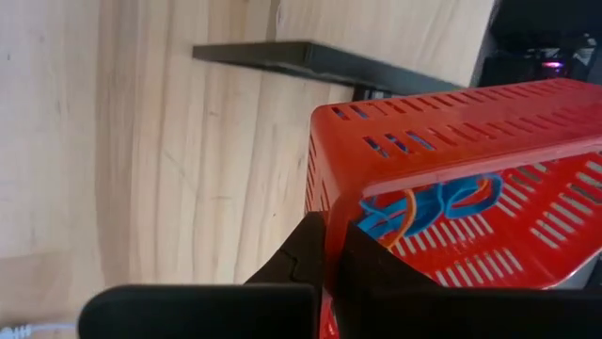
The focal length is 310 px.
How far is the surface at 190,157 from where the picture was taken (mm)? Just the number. 300
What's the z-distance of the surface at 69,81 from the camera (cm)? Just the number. 23
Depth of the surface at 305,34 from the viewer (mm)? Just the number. 165
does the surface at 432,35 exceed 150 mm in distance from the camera Yep.
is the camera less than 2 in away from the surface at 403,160 Nope.
